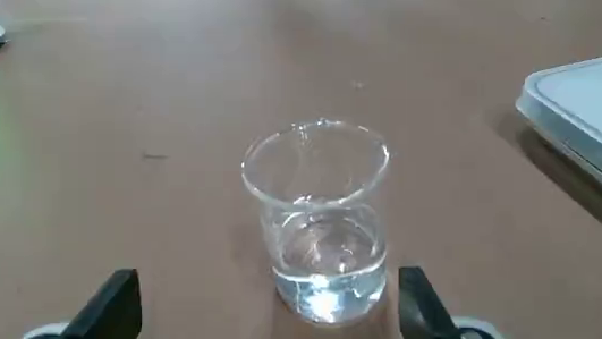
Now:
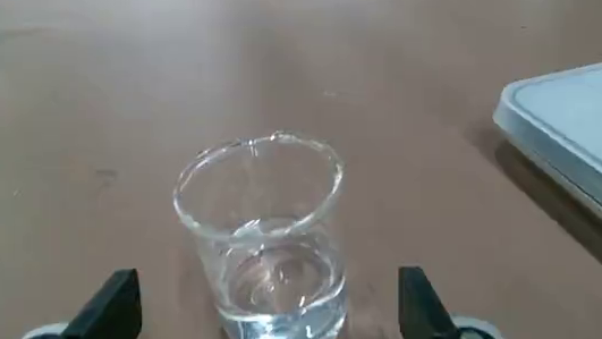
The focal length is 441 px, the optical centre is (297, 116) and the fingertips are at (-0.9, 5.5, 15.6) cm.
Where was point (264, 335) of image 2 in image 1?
[317, 294]
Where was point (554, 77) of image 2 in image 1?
[576, 67]
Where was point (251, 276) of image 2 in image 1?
[301, 244]
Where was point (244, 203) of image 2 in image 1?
[296, 180]
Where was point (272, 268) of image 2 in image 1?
[319, 238]
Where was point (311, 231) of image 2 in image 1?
[356, 206]
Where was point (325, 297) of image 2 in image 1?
[368, 265]
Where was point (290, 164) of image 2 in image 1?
[338, 147]
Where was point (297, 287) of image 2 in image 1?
[342, 256]
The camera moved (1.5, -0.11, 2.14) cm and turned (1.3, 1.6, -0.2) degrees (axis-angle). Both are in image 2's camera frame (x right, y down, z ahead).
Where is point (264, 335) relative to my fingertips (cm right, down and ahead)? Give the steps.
Match in image 1: (317, 294)
Lens distortion: small
With the camera's turn undone = (317, 294) rotated by (-1.3, -1.6, 0.2) degrees = (304, 306)
Parallax in x = 304 - 264 = 40 px
Pixels from centre = 304 - 297 = 7 px
Depth = (focal length × move right - pixels from centre × move ahead) / parallax = (441 × 1.5 - 7 × 2.14) / 40 = (661.5 - 14.98) / 40 = 646.52 / 40 = 16.2 cm
Right of the camera = (x - centre x) × depth / focal length = (264 - 297) × 16.2 / 441 = -1.2 cm
Down from the camera = (y - centre y) × depth / focal length = (335 - 116) × 16.2 / 441 = 8.0 cm
From the fingertips = (right, down, depth) - fingertips = (-1.2, 8.0, 16.2) - (-0.9, 5.5, 15.6) = (-0.3, 2.5, 0.6) cm
Is that point where the fingertips would close? no
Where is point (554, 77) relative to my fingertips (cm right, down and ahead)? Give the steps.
Match in image 1: (576, 67)
Lens distortion: small
With the camera's turn undone = (576, 67) rotated by (-1.3, -1.6, 0.2) degrees = (559, 79)
Parallax in x = 559 - 554 = 5 px, too small to triangulate
Depth ≈ 25.4 cm
Right of the camera ≈ 15.0 cm
Down from the camera ≈ -2.3 cm
From the fingertips = (right, down, depth) - fingertips = (15.0, -2.3, 25.4) - (-0.9, 5.5, 15.6) = (15.9, -7.8, 9.8) cm
Is that point where the fingertips would close? no
